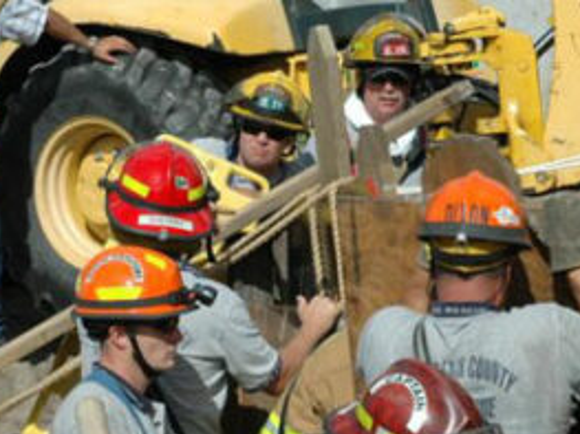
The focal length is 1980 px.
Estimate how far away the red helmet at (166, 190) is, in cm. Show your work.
Edges: (104, 190), (215, 191)
True size ≈ 32.5 cm
Size in pixels = √((215 − 104)² + (191 − 190)²) = 111 px
Depth = focal length × true size ÷ size in pixels = 1980 × 32.5 ÷ 111 = 579.7 cm
